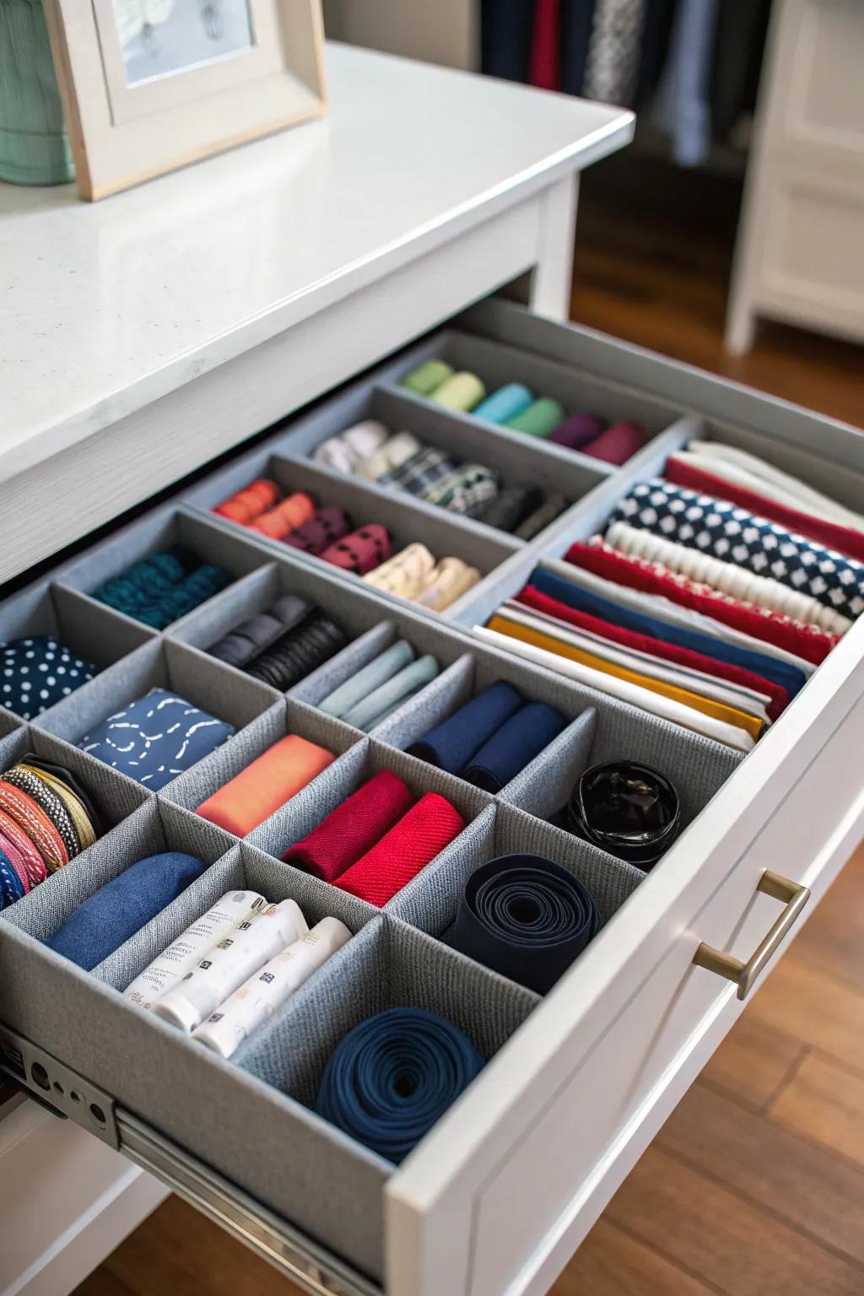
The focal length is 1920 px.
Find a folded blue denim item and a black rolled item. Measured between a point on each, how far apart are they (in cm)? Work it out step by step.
Folded blue denim item: pixel (668, 630), depth ≈ 122.5 cm
Black rolled item: pixel (525, 919), depth ≈ 101.7 cm
Offset in the image plane ≈ 18.5 cm
Depth offset = 122.5 − 101.7 = 20.8 cm
Straight-line distance = √(offset in the image plane² + depth offset²) = √(18.5² + 20.8²) = 27.8 cm
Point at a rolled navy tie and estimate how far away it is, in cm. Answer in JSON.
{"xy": [396, 1078], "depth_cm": 94.8}
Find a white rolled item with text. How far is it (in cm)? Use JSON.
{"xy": [271, 986], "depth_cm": 97.3}
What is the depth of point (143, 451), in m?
1.106
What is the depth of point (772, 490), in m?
1.344
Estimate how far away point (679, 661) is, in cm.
120.5
